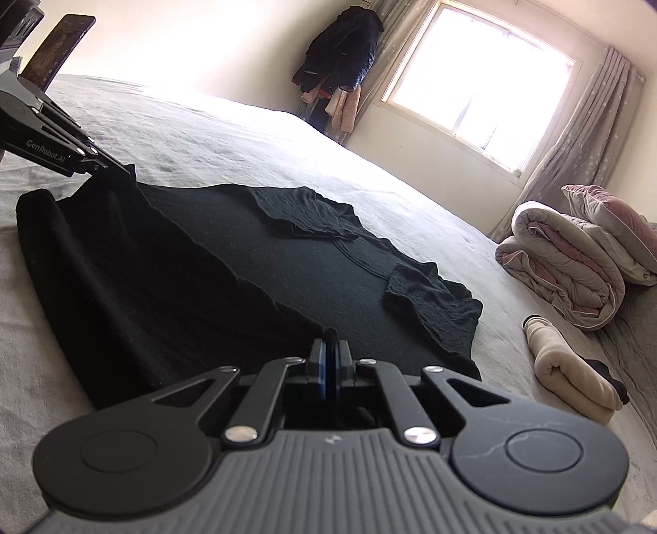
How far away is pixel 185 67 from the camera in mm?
1415

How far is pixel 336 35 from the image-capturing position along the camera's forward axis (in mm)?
1924

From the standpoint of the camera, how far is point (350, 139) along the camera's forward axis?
100.63 inches

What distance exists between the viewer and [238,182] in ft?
1.35

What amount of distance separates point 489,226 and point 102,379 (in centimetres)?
255.1

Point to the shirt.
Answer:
(255, 279)

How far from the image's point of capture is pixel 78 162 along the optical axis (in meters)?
0.14

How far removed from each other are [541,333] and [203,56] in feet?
7.00

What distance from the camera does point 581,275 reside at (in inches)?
29.27

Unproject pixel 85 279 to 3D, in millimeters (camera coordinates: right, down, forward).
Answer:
(-140, 4, 133)

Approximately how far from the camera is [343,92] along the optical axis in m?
2.22

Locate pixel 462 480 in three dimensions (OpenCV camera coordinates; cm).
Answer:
(2.4, 3.8, 4.3)

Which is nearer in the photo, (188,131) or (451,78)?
(188,131)

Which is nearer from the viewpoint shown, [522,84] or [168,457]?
[168,457]

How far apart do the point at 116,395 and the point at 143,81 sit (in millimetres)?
1904

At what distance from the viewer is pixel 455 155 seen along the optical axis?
222.9 centimetres

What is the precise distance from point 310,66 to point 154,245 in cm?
249.8

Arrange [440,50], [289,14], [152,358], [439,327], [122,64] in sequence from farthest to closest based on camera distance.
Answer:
[440,50]
[289,14]
[122,64]
[439,327]
[152,358]
